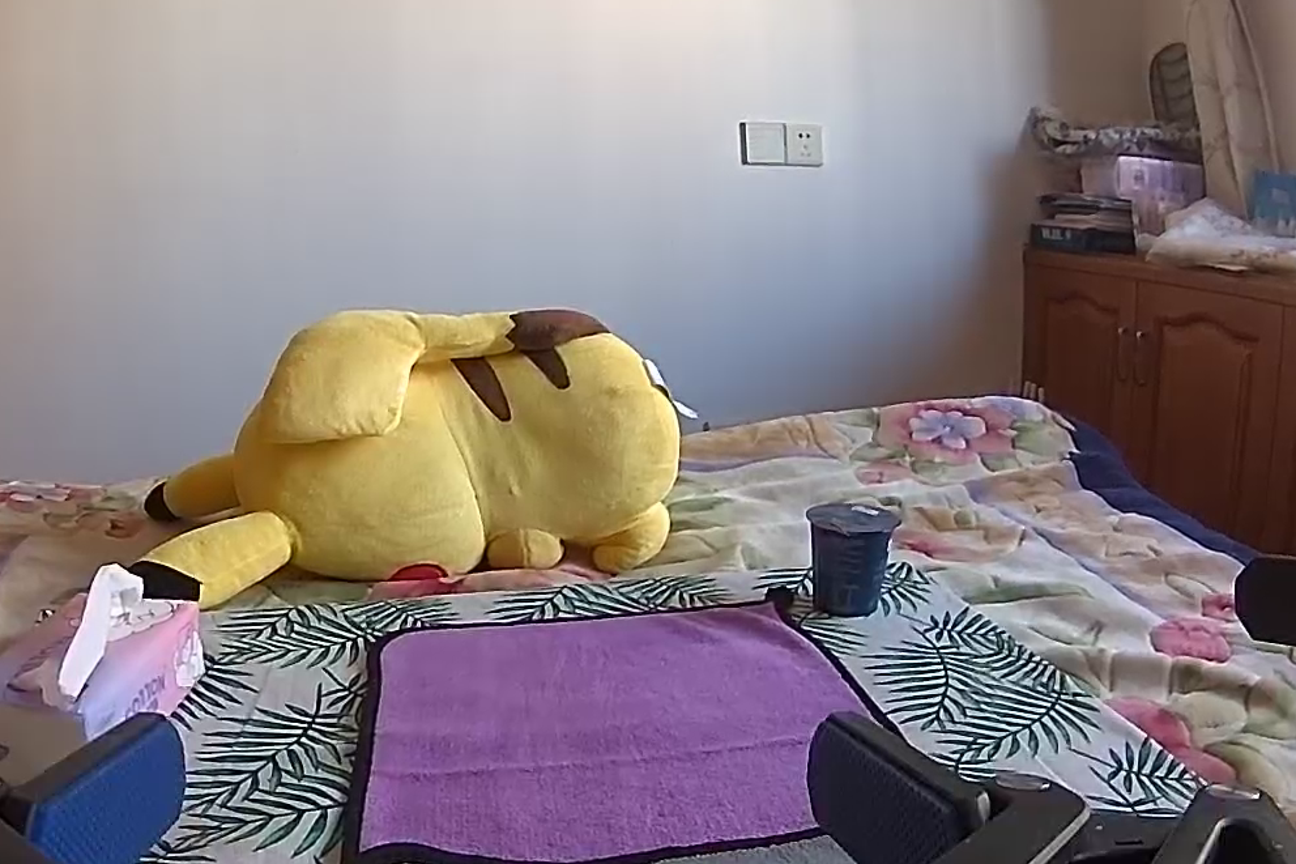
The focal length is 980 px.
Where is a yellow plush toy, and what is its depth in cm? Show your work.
Position in the image: (469, 452)
Opposite edges: (234, 445), (680, 445)
Size in pixels = 680 − 234 = 446 px
Real size ≈ 38.1 cm
Distance = focal length × real size / size in pixels = 980 × 38.1 / 446 = 83.7 cm
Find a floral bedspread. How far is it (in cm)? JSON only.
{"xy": [1081, 583], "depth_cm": 72.3}
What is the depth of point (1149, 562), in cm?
75.4
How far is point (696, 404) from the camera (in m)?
1.908
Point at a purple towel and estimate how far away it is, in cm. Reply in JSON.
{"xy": [600, 728], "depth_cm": 51.7}
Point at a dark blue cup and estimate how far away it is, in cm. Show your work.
Position in the image: (851, 556)
Opposite edges: (853, 503), (853, 617)
Size in pixels = 617 − 503 = 114 px
Real size ≈ 8.1 cm
Distance = focal length × real size / size in pixels = 980 × 8.1 / 114 = 69.6 cm
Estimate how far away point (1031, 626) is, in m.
0.667
